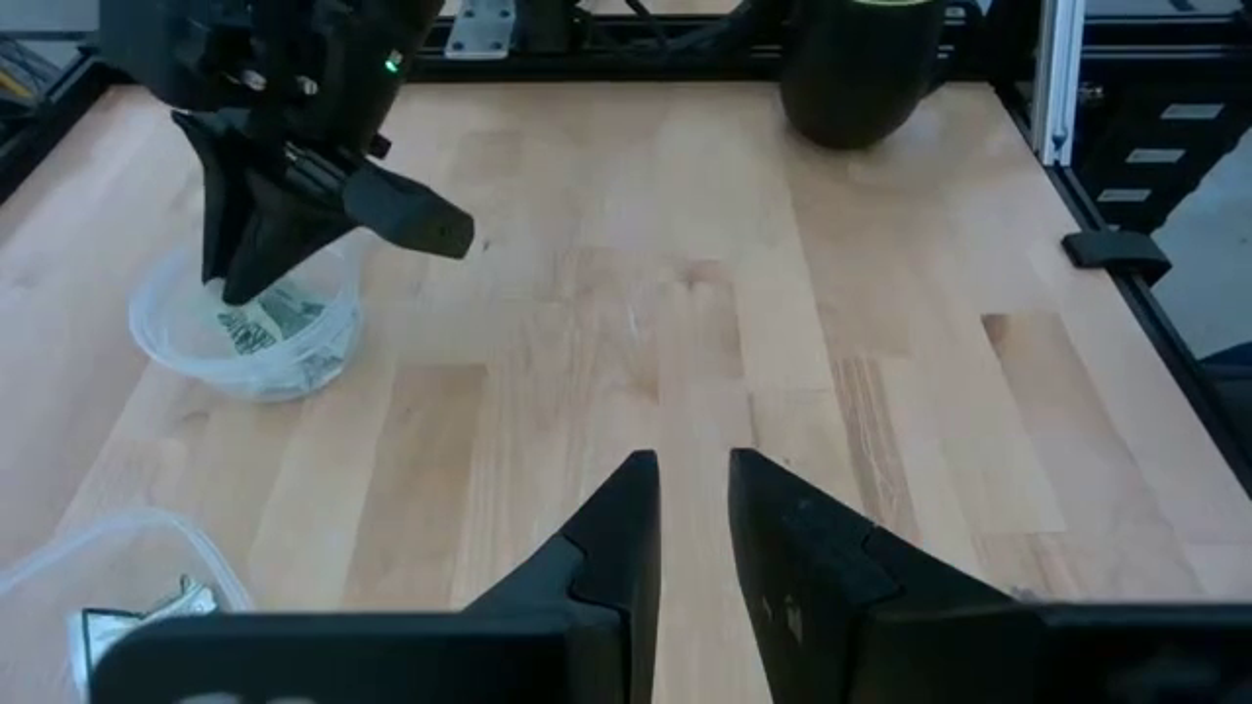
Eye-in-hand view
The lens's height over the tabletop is 27.8 centimetres.
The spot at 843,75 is 6.1 centimetres above the tabletop.
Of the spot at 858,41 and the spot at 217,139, the spot at 858,41 is lower.
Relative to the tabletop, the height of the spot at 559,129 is 0.0 centimetres.
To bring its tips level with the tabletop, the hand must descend 17.9 centimetres.
